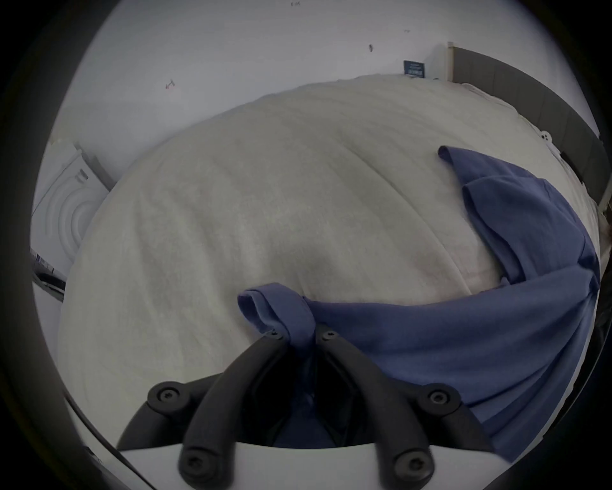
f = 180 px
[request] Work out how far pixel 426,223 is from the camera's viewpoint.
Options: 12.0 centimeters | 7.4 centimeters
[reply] 12.0 centimeters
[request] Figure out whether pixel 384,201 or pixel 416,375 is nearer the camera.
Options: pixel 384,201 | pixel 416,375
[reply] pixel 416,375
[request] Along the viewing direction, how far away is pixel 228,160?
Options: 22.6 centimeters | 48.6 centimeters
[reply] 22.6 centimeters
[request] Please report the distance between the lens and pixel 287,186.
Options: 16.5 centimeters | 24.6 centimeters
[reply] 16.5 centimeters
